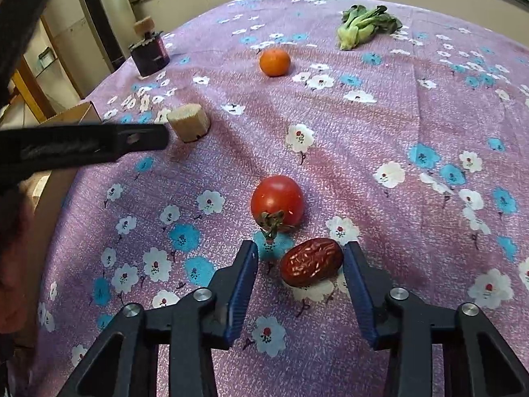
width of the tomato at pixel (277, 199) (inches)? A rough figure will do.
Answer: 1 in or so.
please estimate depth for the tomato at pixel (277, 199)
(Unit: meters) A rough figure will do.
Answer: The tomato at pixel (277, 199) sits about 0.12 m away.
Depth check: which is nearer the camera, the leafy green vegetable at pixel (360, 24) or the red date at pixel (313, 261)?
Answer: The red date.
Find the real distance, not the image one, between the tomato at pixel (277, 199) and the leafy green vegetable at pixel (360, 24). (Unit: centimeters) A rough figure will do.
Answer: approx 28 cm
